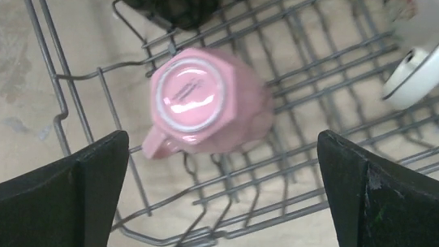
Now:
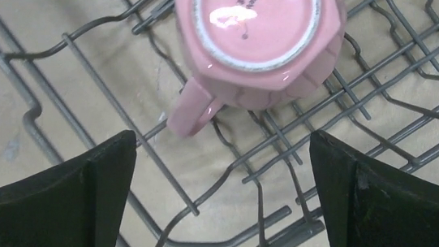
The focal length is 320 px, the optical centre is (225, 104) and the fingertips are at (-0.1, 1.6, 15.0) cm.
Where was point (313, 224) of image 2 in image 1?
[212, 240]
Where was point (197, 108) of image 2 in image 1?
[156, 143]
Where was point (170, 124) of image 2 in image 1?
[143, 148]
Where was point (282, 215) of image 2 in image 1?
[201, 232]
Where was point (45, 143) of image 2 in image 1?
[63, 138]
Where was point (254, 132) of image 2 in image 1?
[211, 169]
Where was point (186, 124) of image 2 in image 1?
[150, 152]
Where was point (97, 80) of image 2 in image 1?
[110, 104]
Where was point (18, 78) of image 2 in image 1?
[59, 90]
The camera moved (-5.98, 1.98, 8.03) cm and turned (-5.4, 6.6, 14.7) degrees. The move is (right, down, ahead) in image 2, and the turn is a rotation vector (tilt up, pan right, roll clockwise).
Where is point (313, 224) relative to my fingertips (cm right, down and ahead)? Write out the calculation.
Same point in image 1: (212, 240)
Lens distortion: small
Without the rotation = (212, 240) rotated by (5.4, -6.6, -14.7) degrees = (207, 210)
Shift in x = 207 - 313 = -106 px
Pixels from centre = 207 - 225 = -18 px
Depth = (focal length * move right - pixels from centre * move ahead) / shift = (320 * (-5.98) - (-18) * 8.03) / (-106) = (-1913.6 - (-144.54)) / (-106) = -1769.06 / (-106) = 16.7 cm
Right of the camera = (x - centre x) * depth / focal length = (313 - 225) * 16.7 / 320 = 4.6 cm
Down from the camera = (y - centre y) * depth / focal length = (224 - 104) * 16.7 / 320 = 6.3 cm
Offset = (right, down, depth) - fingertips = (4.6, 6.3, 16.7) - (-0.1, 1.6, 15.0) = (4.7, 4.7, 1.7) cm
Between the fingers? no
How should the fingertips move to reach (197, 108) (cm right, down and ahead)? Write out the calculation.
Same point in image 1: (156, 143)
Lens distortion: small
Without the rotation = (156, 143) rotated by (5.4, -6.6, -14.7) degrees = (126, 135)
Shift in x = 126 - 197 = -71 px
Pixels from centre = 126 - 225 = -99 px
Depth = (focal length * move right - pixels from centre * move ahead) / shift = (320 * (-5.98) - (-99) * 8.03) / (-71) = (-1913.6 - (-794.97)) / (-71) = -1118.63 / (-71) = 15.8 cm
Right of the camera = (x - centre x) * depth / focal length = (197 - 225) * 15.8 / 320 = -1.4 cm
Down from the camera = (y - centre y) * depth / focal length = (108 - 104) * 15.8 / 320 = 0.2 cm
Offset = (right, down, depth) - fingertips = (-1.4, 0.2, 15.8) - (-0.1, 1.6, 15.0) = (-1.3, -1.4, 0.8) cm
Between the fingers? no
